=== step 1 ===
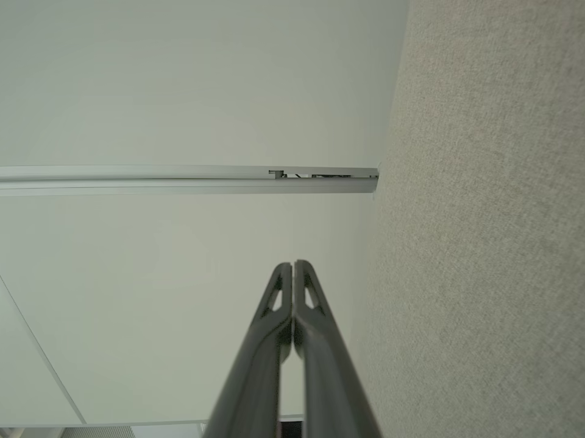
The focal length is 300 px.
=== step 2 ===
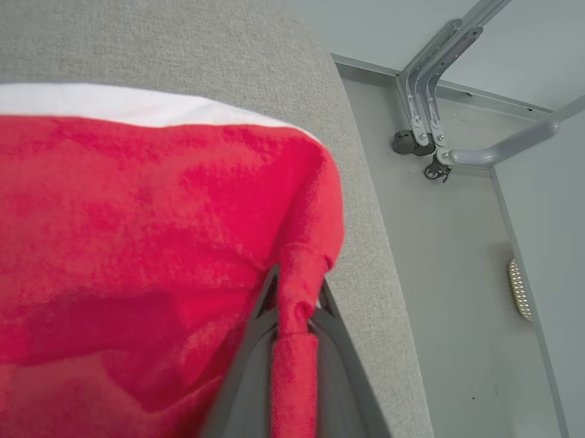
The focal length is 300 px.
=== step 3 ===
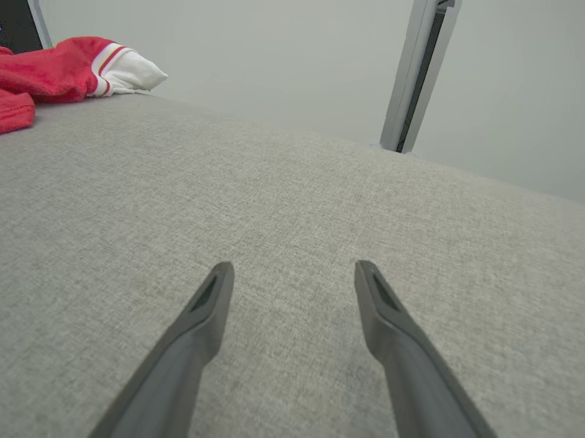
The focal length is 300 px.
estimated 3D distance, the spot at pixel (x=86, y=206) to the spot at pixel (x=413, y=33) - 0.548 m.
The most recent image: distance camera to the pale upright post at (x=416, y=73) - 0.542 m.
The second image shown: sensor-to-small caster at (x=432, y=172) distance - 0.790 m.
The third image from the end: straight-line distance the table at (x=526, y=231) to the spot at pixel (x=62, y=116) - 0.719 m.
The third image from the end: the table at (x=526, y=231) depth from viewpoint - 0.154 m.
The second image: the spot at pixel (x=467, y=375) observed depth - 0.640 m.
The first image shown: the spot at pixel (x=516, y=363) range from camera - 0.157 m.
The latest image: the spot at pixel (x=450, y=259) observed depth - 0.147 m.
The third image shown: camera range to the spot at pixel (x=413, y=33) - 0.509 m.
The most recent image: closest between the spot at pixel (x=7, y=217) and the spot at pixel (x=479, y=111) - The spot at pixel (x=7, y=217).
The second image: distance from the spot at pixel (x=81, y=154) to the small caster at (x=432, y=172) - 0.811 m.
